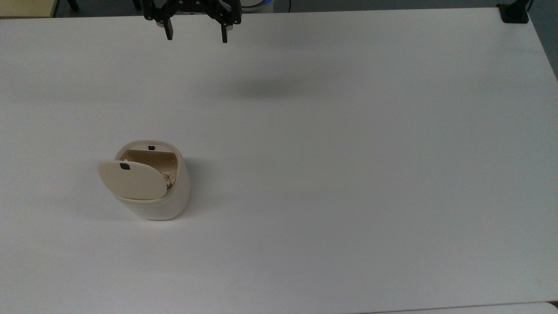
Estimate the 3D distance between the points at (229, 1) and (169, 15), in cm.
9.9
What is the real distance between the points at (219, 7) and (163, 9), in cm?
9.3
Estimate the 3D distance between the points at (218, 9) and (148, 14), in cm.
11.1
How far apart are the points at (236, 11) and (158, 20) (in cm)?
12.6
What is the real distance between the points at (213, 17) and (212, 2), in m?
0.02
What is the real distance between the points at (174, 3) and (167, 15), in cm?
3.1
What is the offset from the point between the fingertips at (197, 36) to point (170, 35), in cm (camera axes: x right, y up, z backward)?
-4.3, -0.3, 1.5
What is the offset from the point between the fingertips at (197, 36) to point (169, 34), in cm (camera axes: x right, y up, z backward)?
-4.4, -0.1, 1.7
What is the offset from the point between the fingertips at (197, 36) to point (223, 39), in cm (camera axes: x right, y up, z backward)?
4.6, -0.8, 0.9
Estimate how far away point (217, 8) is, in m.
0.61
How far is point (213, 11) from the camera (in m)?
0.60
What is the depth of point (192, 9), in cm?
60.0
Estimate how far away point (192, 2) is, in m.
0.59
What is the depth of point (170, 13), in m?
0.60
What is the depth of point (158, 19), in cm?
61.7
